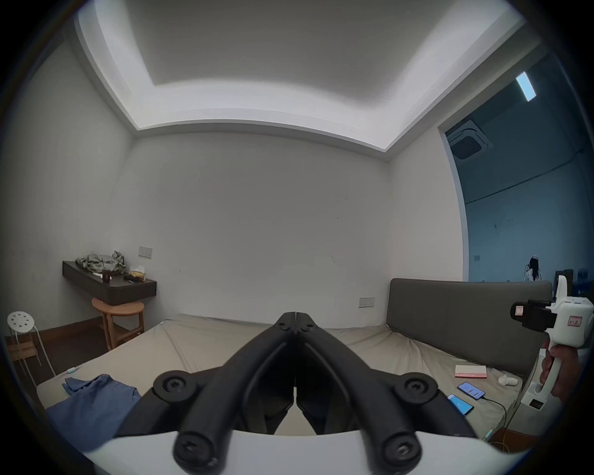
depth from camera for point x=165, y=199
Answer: 1.37 meters
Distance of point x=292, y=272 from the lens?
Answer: 1.48 meters
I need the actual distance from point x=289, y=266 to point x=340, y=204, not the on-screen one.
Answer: 0.76 meters
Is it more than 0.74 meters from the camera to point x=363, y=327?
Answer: Yes
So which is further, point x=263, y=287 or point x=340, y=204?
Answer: Point x=340, y=204
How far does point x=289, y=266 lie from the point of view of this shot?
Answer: 1.48 meters
